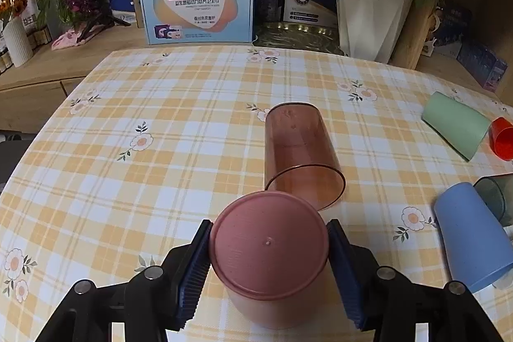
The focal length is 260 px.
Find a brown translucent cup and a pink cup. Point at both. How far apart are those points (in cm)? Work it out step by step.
Brown translucent cup: pixel (302, 166), depth ≈ 19.1 cm
Pink cup: pixel (269, 241), depth ≈ 10.5 cm
Gap across the image ≈ 3.8 cm
Depth gap = 19.1 - 10.5 = 8.6 cm
Straight-line distance = √(gap across the image² + depth gap²) = √(3.8² + 8.6²) = 9.4 cm
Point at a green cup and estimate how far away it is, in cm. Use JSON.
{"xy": [460, 125], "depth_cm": 28.4}
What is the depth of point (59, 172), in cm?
24.4
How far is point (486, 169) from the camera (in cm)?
29.4
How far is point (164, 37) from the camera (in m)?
0.540
